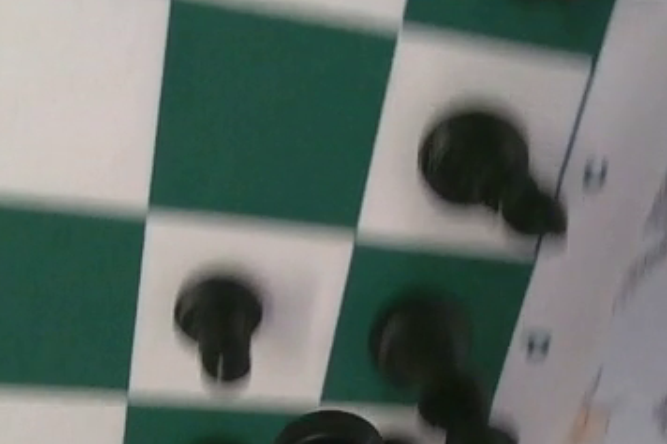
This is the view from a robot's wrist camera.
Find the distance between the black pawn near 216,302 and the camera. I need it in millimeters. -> about 143 millimeters
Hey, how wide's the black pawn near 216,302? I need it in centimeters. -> about 1.5 centimeters
